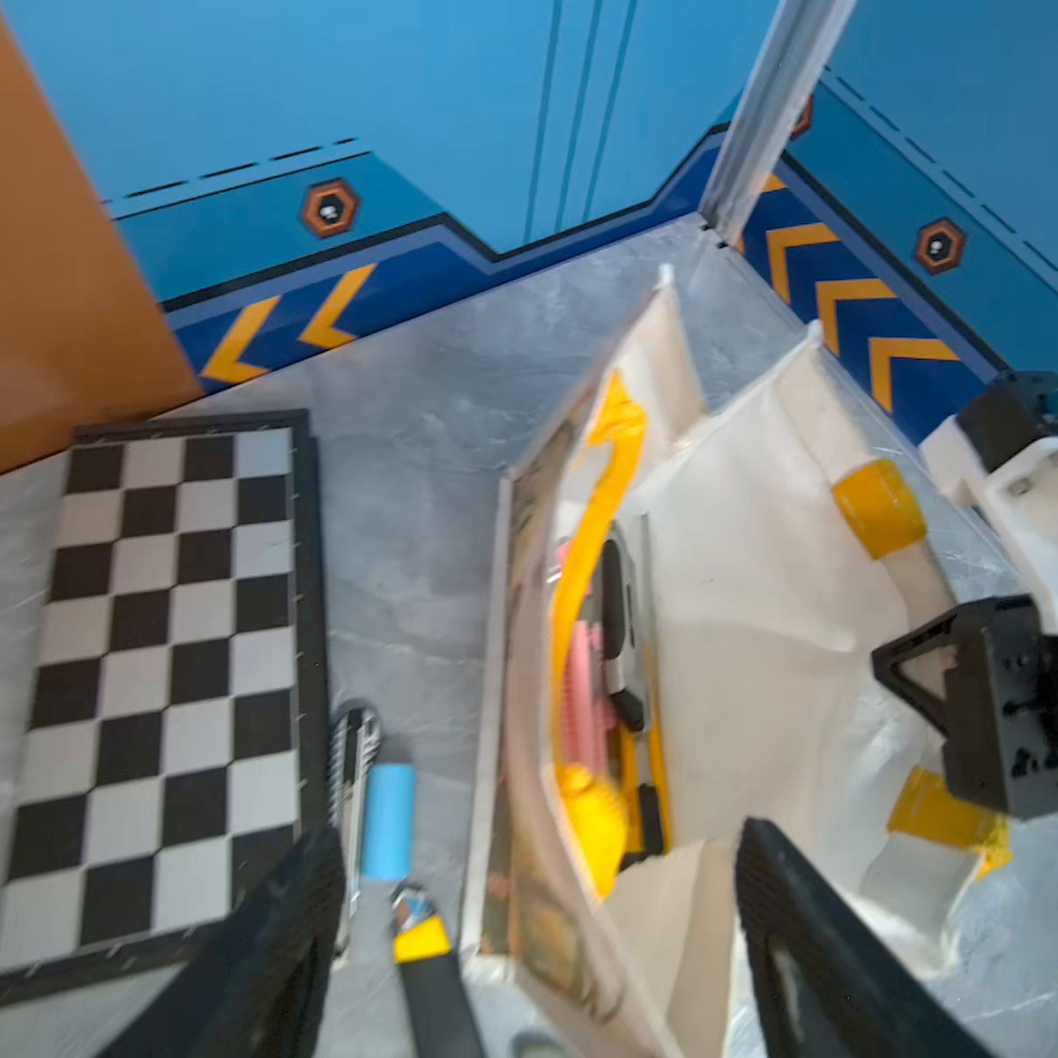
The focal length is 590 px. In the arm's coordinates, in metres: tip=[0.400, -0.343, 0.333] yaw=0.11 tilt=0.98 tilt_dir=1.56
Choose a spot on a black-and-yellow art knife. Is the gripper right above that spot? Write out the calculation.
Black-and-yellow art knife: at (434, 971)
Where the gripper would land: (462, 861)
Offset right in the image ≈ -0.013 m
Offset up in the image ≈ -0.052 m
Image right, in the arm's axes = (cos(yaw), sin(yaw)) = (cos(0.11), sin(0.11)) = (0.994, 0.110)
Image up, in the arm's axes = (-sin(yaw), cos(yaw)) = (-0.110, 0.994)
Move = offset right · image right + offset up · image up = -0.013 · (0.994, 0.110) + (-0.052) · (-0.110, 0.994) = (-0.007, -0.053) m
Target = tip + move = (0.400, -0.343) + (-0.007, -0.053) = (0.393, -0.396) m
Length of the move = √((-0.007)² + (-0.053)²) = 0.053 m
Lined up (within 0.02 m)? 0.053 ≥ 0.02, so no
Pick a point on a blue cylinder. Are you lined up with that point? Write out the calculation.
Blue cylinder: at (389, 814)
Where the gripper would land: (462, 861)
Offset right in the image ≈ -0.046 m
Offset up in the image ≈ 0.023 m
Image right, in the arm's axes = (cos(yaw), sin(yaw)) = (cos(0.11), sin(0.11)) = (0.994, 0.110)
Image up, in the arm's axes = (-sin(yaw), cos(yaw)) = (-0.110, 0.994)
Move = offset right · image right + offset up · image up = -0.046 · (0.994, 0.110) + 0.023 · (-0.110, 0.994) = (-0.048, 0.018) m
Target = tip + move = (0.400, -0.343) + (-0.048, 0.018) = (0.352, -0.325) m
Length of the move = √((-0.048)² + 0.018²) = 0.051 m
Lined up (within 0.02 m)? 0.051 ≥ 0.02, so no
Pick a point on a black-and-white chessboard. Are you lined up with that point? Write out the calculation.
Black-and-white chessboard: at (164, 661)
Where the gripper would land: (462, 861)
Offset right in the image ≈ -0.186 m
Offset up in the image ≈ 0.100 m
Image right, in the arm's axes = (cos(yaw), sin(yaw)) = (cos(0.11), sin(0.11)) = (0.994, 0.110)
Image up, in the arm's axes = (-sin(yaw), cos(yaw)) = (-0.110, 0.994)
Move = offset right · image right + offset up · image up = -0.186 · (0.994, 0.110) + 0.100 · (-0.110, 0.994) = (-0.196, 0.079) m
Target = tip + move = (0.400, -0.343) + (-0.196, 0.079) = (0.204, -0.264) m
Length of the move = √((-0.196)² + 0.079²) = 0.211 m
Lined up (within 0.02 m)? 0.211 ≥ 0.02, so no
